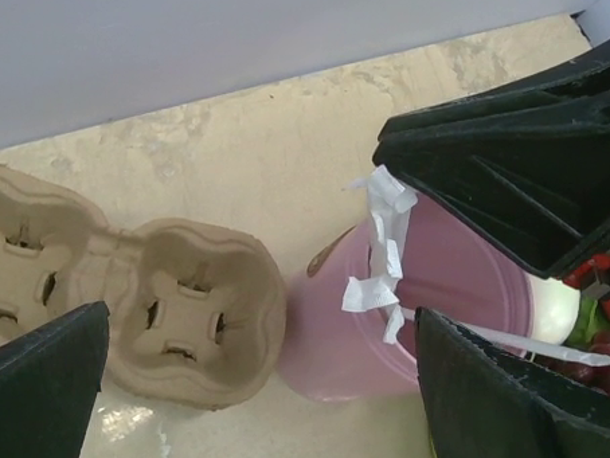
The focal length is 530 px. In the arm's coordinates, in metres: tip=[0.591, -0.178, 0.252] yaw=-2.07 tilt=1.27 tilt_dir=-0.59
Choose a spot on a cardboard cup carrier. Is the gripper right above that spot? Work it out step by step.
Cardboard cup carrier: at (78, 281)
Going straight down, the gripper lands at: (179, 387)
Gap right in the image ≈ -0.060 m
Gap up in the image ≈ 0.053 m
Image right, in the arm's axes = (cos(yaw), sin(yaw)) = (cos(-2.07), sin(-2.07)) = (-0.479, -0.878)
Image up, in the arm's axes = (-sin(yaw), cos(yaw)) = (0.878, -0.479)
Move = gap right × image right + gap up × image up = -0.060 × (-0.479, -0.878) + 0.053 × (0.878, -0.479) = (0.075, 0.027) m
Goal = tip + move = (0.591, -0.178) + (0.075, 0.027) = (0.666, -0.151) m
Distance to move = √(0.075² + 0.027²) = 0.080 m
Lined up (within 0.02 m)? 0.080 ≥ 0.02, so no
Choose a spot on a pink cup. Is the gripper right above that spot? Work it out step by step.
Pink cup: at (333, 341)
Going straight down, the gripper lands at: (179, 387)
Gap right in the image ≈ 0.081 m
Gap up in the image ≈ 0.025 m
Image right, in the arm's axes = (cos(yaw), sin(yaw)) = (cos(-2.07), sin(-2.07)) = (-0.479, -0.878)
Image up, in the arm's axes = (-sin(yaw), cos(yaw)) = (0.878, -0.479)
Move = gap right × image right + gap up × image up = 0.081 × (-0.479, -0.878) + 0.025 × (0.878, -0.479) = (-0.017, -0.083) m
Goal = tip + move = (0.591, -0.178) + (-0.017, -0.083) = (0.574, -0.261) m
Distance to move = √((-0.017)² + (-0.083)²) = 0.085 m
Lined up (within 0.02 m)? 0.085 ≥ 0.02, so no
